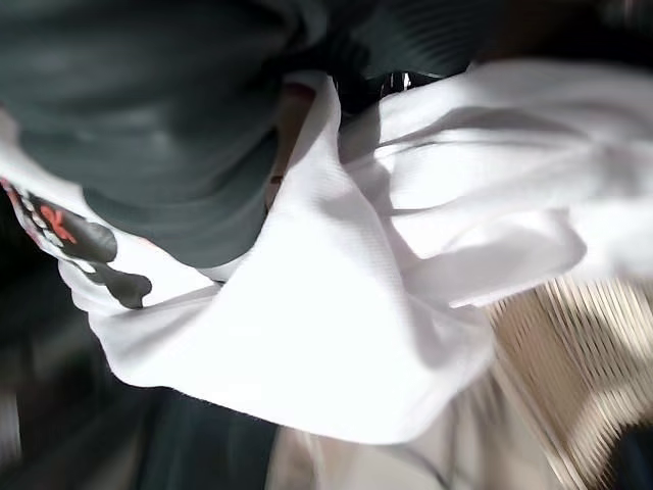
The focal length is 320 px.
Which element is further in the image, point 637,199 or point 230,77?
point 637,199

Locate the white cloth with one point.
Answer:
[387,286]

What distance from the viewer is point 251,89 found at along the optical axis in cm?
6.2

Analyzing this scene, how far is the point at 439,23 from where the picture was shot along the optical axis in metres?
0.091

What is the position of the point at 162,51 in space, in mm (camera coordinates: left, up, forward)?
(21, 30, 46)

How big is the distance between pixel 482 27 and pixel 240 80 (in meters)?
0.079

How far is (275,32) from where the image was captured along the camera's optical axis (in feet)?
0.183

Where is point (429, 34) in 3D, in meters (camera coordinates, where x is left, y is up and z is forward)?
(-0.034, 0.064, 0.092)

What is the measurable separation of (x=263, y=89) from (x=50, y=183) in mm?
62

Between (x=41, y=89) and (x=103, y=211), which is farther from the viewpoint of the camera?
(x=103, y=211)

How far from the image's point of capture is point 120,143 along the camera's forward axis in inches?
2.26

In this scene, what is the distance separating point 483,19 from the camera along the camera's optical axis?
3.61 inches

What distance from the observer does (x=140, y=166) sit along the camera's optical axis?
0.203 feet

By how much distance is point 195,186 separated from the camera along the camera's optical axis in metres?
0.067

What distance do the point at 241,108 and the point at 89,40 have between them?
2.5 cm

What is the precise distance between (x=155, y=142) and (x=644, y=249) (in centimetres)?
15.6

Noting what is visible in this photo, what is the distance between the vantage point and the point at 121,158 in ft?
0.199
